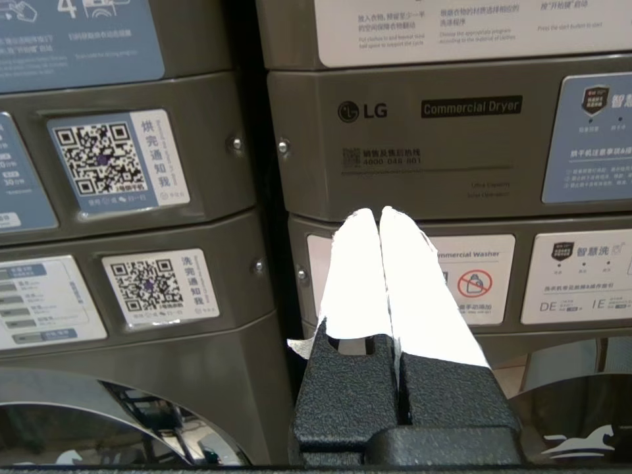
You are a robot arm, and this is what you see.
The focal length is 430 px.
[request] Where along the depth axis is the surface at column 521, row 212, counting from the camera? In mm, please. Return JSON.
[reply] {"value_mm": 375}
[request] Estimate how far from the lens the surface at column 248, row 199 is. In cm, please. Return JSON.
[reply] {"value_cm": 43.7}
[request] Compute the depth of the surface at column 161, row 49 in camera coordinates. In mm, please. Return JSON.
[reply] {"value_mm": 349}
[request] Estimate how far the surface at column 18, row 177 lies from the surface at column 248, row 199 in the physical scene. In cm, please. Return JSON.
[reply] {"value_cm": 19.5}
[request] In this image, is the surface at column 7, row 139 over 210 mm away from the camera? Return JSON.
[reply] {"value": true}
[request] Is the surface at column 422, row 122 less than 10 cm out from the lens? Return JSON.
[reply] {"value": false}
